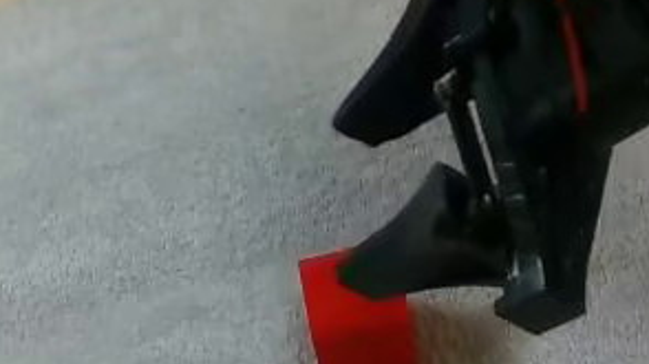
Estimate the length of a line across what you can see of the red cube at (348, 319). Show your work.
Real size ~ 3.8 cm
Opposite edges: (309, 327), (408, 308)
Size in the image = sqrt((408 - 309)**2 + (327 - 308)**2) = 101 px
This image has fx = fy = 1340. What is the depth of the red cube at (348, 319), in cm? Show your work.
Depth = focal length * real size / size in the image = 1340 * 3.8 / 101 = 50.4 cm
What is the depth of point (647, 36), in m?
0.373
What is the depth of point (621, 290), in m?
0.540
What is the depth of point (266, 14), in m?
0.677
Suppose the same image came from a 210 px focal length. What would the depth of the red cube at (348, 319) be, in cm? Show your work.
Depth = focal length * real size / size in the image = 210 * 3.8 / 101 = 7.9 cm
